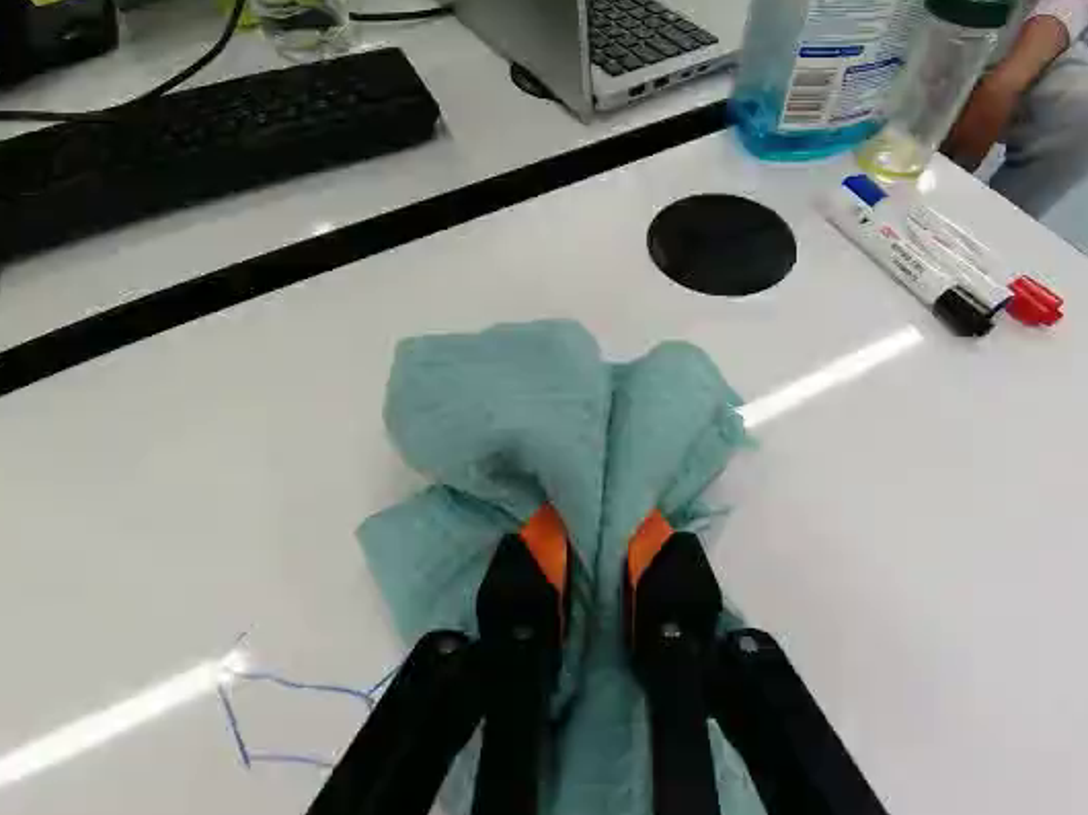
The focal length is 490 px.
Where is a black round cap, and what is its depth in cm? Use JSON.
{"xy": [719, 243], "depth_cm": 29.9}
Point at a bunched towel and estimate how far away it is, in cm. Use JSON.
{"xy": [573, 419], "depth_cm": 14.9}
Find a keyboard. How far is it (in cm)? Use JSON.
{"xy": [177, 159], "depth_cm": 29.1}
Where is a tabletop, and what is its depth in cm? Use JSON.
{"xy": [949, 606], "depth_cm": 19.9}
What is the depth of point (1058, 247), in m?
0.296
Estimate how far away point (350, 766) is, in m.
0.096
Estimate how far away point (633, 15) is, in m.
0.394
